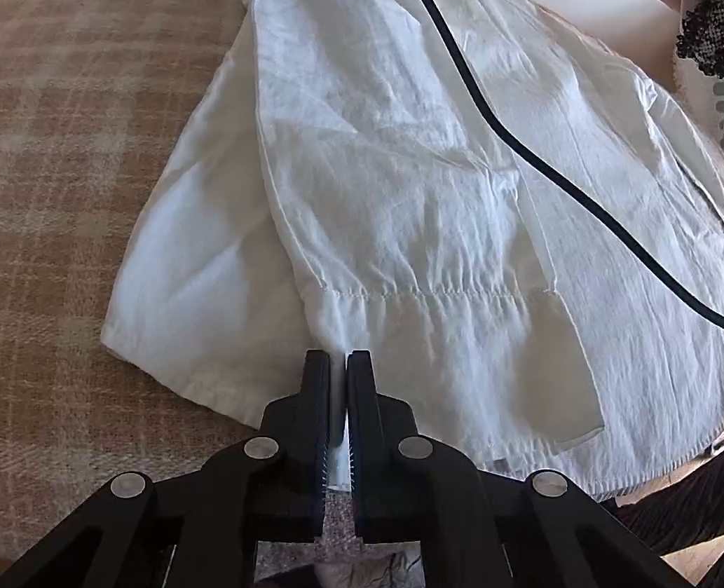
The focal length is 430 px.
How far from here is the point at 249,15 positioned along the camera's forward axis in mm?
189

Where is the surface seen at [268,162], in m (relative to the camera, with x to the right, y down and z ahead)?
(-0.034, -0.047, 0.148)

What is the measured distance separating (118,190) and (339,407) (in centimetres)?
10.5

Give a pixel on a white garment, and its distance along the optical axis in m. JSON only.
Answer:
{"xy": [418, 179], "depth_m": 0.168}

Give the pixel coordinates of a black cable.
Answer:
[523,152]

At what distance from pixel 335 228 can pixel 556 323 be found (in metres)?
0.10

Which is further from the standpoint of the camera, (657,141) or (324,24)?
(657,141)

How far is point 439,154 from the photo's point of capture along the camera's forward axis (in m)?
0.18

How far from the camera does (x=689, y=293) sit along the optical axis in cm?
22.9

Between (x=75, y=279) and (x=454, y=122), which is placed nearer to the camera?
(x=75, y=279)

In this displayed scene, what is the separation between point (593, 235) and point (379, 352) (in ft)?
0.49

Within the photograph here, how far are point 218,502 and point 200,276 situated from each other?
78 millimetres

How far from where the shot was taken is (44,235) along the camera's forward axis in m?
0.11

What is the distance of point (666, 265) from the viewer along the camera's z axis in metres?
0.23

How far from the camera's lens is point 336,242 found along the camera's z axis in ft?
0.47

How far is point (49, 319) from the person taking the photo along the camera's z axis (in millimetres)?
104

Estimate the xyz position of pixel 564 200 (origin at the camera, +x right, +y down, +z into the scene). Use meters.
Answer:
(0.112, -0.049, 0.214)

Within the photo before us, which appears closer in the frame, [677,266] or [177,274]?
[177,274]

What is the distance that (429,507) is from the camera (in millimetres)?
68
